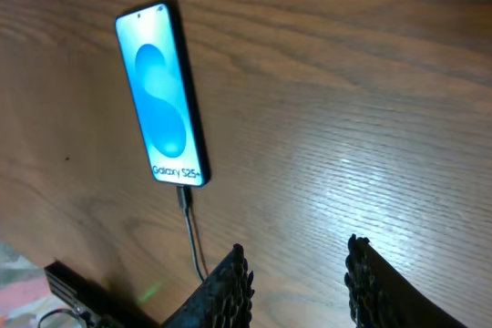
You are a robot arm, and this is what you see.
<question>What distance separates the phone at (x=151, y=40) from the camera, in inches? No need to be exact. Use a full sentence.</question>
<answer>The range from the camera to the phone at (x=151, y=40) is 10 in.</answer>
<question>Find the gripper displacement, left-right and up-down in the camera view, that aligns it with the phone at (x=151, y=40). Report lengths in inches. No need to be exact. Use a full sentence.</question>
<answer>For a straight-on approach to the phone at (x=151, y=40), shift the end effector 5 in left and 2 in up.</answer>
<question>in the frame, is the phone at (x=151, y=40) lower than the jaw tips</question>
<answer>No.</answer>
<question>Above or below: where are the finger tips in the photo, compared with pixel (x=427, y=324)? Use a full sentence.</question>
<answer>In the photo, the finger tips are above pixel (x=427, y=324).</answer>
